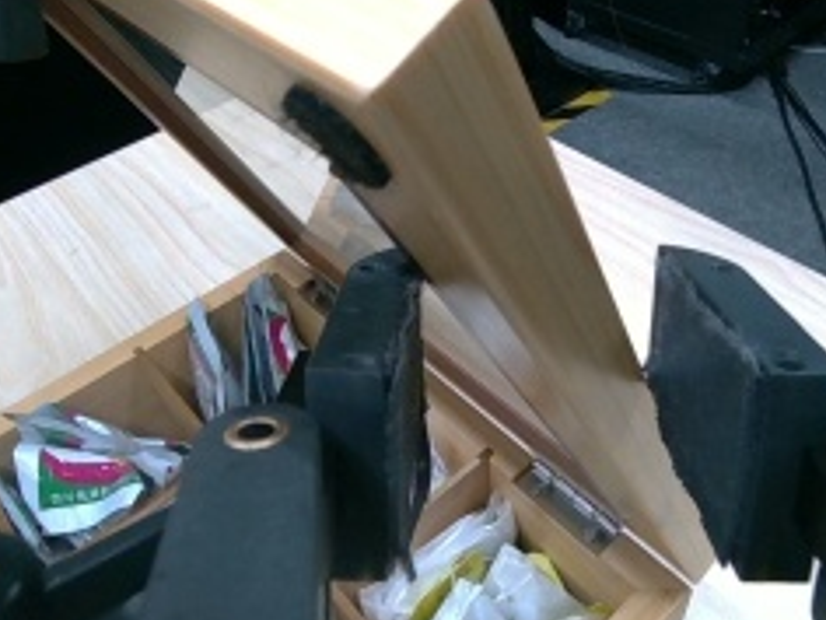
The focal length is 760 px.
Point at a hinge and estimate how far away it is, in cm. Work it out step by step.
Location: (593, 527)
Edges: (526, 469), (612, 541)
Apparent size = sqrt((612 - 526)**2 + (541 - 469)**2) = 112 px
Actual size ~ 3.7 cm
Distance from the camera = focal length * actual size / apparent size = 760 * 3.7 / 112 = 25.1 cm
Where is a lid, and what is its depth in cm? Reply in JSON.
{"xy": [341, 29], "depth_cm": 6.2}
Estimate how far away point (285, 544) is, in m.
0.055
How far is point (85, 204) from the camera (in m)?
0.519
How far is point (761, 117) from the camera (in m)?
1.692
